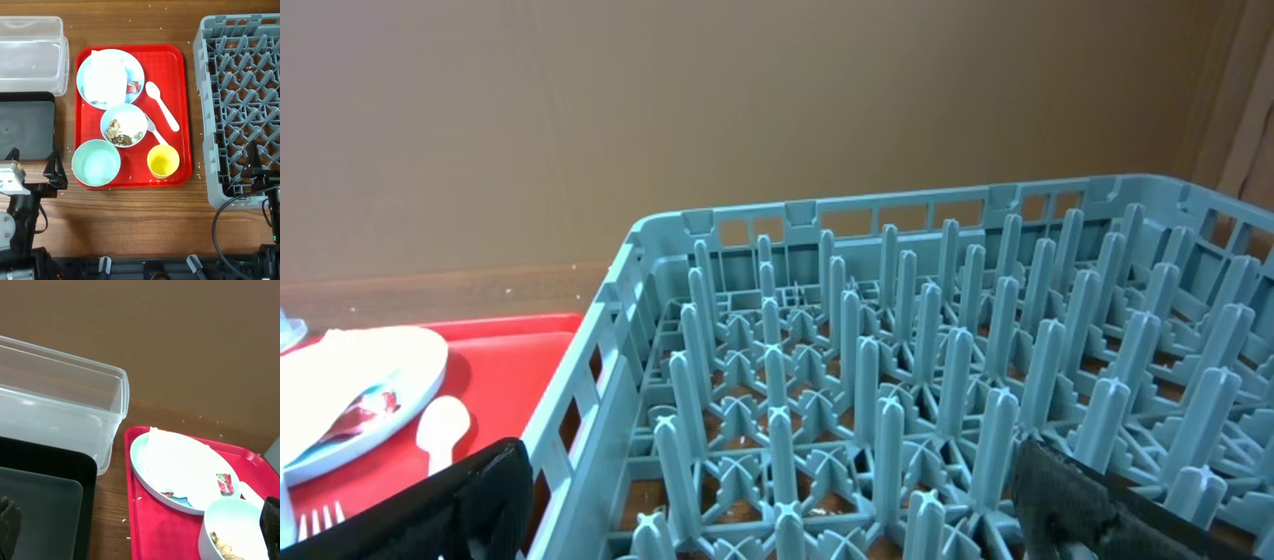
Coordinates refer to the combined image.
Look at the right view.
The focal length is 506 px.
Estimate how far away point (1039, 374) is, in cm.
30.3
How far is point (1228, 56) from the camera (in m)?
0.540
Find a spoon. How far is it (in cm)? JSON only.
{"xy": [441, 423], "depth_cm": 36.1}
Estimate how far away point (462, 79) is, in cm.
53.3
